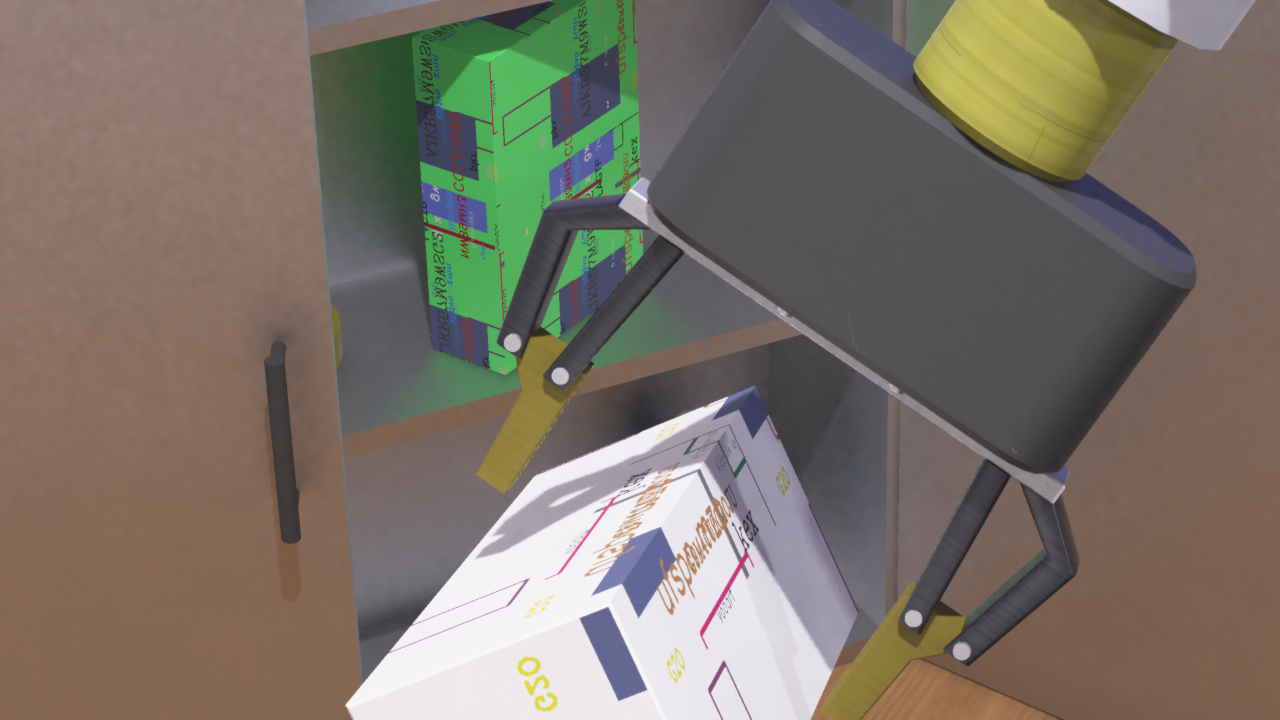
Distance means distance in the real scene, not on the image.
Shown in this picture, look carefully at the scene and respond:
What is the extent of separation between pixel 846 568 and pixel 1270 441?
41.1 centimetres

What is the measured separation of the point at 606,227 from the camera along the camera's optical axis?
0.89m

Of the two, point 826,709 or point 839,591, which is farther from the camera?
point 839,591

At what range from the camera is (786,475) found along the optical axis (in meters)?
1.00

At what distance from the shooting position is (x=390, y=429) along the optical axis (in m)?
2.16

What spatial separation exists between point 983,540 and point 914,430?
0.09 m

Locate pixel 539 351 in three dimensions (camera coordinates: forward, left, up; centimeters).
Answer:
(90.7, 2.6, 0.2)

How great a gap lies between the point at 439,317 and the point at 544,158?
0.422 ft

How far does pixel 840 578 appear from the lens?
3.327ft

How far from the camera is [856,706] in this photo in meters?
0.91

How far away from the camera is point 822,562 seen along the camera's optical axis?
1003 millimetres

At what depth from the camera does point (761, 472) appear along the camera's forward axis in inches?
38.58

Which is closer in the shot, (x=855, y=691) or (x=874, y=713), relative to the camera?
(x=855, y=691)

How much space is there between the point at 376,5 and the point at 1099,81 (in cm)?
122.2

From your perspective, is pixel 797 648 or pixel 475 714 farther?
pixel 797 648

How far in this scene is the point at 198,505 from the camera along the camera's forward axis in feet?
6.41

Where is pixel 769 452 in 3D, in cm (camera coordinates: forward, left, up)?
(99.5, -3.7, -2.6)

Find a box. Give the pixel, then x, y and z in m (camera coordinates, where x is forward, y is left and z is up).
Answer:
[636,591], at (0.839, 0.001, -0.055)
